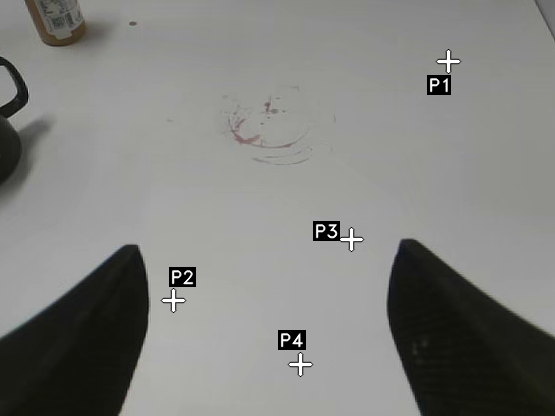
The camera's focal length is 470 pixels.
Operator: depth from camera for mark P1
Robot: 508 mm
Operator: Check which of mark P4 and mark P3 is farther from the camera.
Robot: Mark P3
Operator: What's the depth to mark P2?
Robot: 345 mm
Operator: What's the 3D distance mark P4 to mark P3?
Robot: 105 mm
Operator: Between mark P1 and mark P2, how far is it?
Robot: 381 mm
